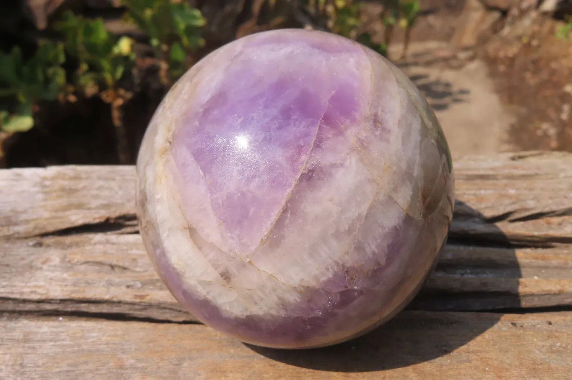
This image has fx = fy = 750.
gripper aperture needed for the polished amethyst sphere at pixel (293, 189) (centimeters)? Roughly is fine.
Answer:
12 cm
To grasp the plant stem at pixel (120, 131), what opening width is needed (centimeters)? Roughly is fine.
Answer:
1 cm
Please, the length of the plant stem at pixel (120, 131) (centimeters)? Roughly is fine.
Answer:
5 cm
